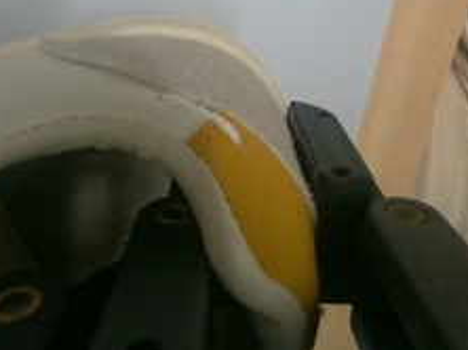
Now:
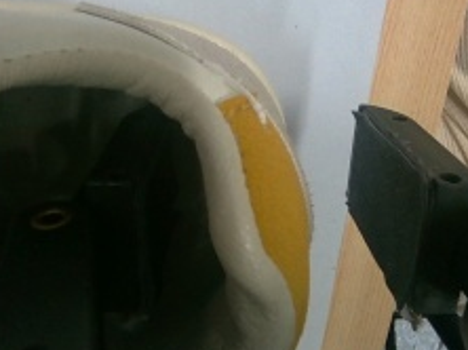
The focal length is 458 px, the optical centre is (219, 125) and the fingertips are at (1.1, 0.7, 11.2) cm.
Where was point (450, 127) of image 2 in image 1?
[461, 81]
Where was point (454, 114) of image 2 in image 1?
[466, 70]
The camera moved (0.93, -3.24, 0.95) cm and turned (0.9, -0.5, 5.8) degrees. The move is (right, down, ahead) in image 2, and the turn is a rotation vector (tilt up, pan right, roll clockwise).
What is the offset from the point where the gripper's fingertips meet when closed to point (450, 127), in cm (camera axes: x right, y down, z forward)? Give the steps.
Match in image 1: (461, 81)
Lens distortion: small
Without the rotation = (461, 81) rotated by (-0.9, 0.5, -5.8) degrees = (460, 64)
Shift in y = 64 - 127 = -63 px
Pixels from centre = 64 - 125 = -61 px
Depth = (focal length * move down - pixels from centre * move ahead) / shift = (458 * (-3.24) - (-61) * 0.95) / (-63) = (-1483.92 - (-57.95)) / (-63) = -1425.97 / (-63) = 22.6 cm
Right of the camera = (x - centre x) * depth / focal length = (450 - 219) * 22.6 / 458 = 11.4 cm
Down from the camera = (y - centre y) * depth / focal length = (127 - 125) * 22.6 / 458 = 0.1 cm
From the fingertips = (right, down, depth) - fingertips = (11.4, 0.1, 22.6) - (1.1, 0.7, 11.2) = (10.3, -0.6, 11.4) cm
Is that point where the fingertips would close? no
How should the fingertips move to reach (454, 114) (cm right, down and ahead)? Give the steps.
Match in image 1: (466, 70)
Lens distortion: small
Without the rotation = (466, 70) rotated by (-0.9, 0.5, -5.8) degrees = (464, 52)
Shift in y = 52 - 114 = -62 px
Pixels from centre = 52 - 125 = -73 px
Depth = (focal length * move down - pixels from centre * move ahead) / shift = (458 * (-3.24) - (-73) * 0.95) / (-62) = (-1483.92 - (-69.35)) / (-62) = -1414.57 / (-62) = 22.8 cm
Right of the camera = (x - centre x) * depth / focal length = (454 - 219) * 22.8 / 458 = 11.7 cm
Down from the camera = (y - centre y) * depth / focal length = (114 - 125) * 22.8 / 458 = -0.5 cm
From the fingertips = (right, down, depth) - fingertips = (11.7, -0.5, 22.8) - (1.1, 0.7, 11.2) = (10.6, -1.2, 11.6) cm
Is that point where the fingertips would close? no
